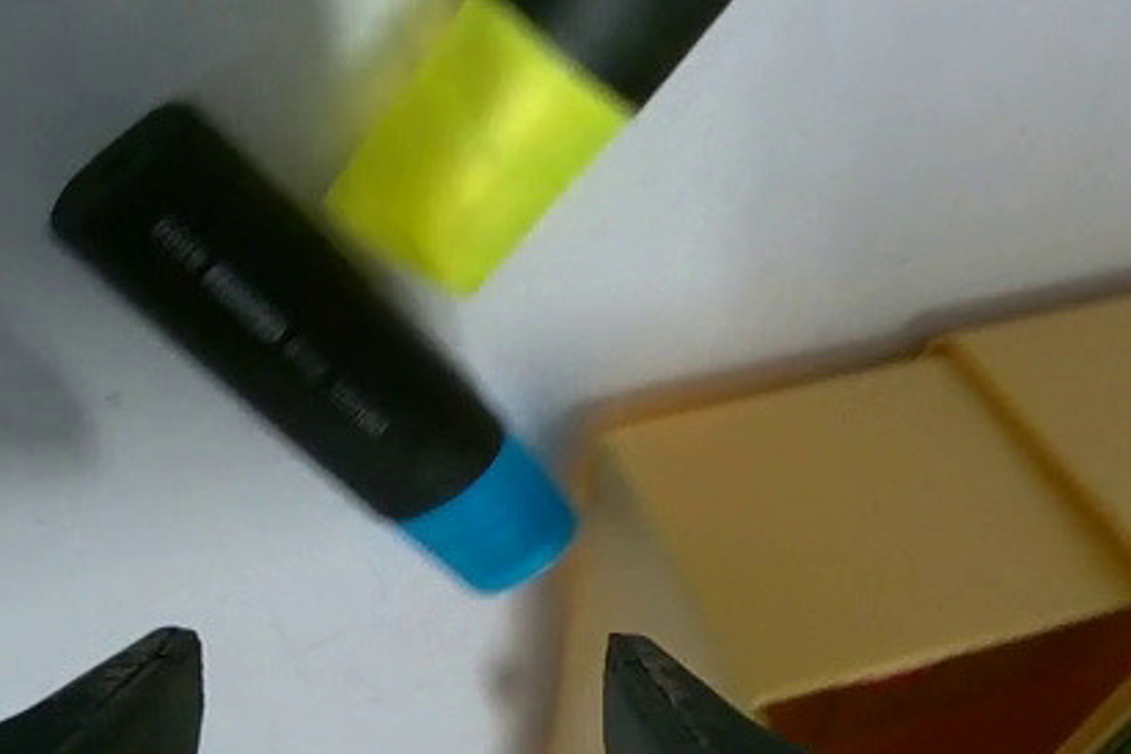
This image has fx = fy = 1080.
Q1. I need the length of the yellow cap at <496, 122>.
A1. About 0.033 m

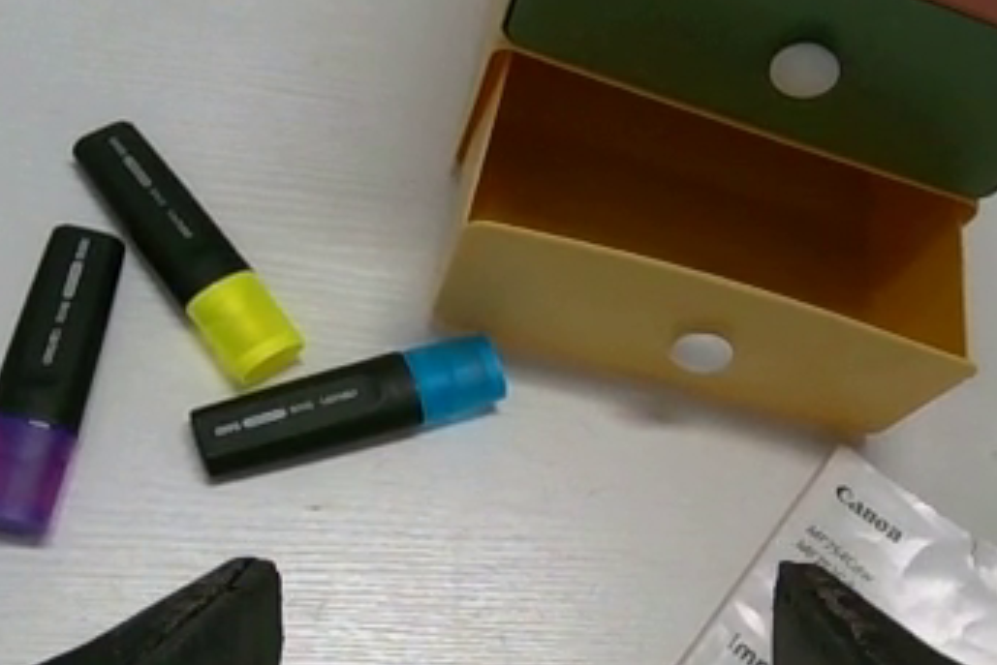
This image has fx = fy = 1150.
Q2. I need the length of the blue-capped marker at <425, 387>.
A2. About 0.104 m

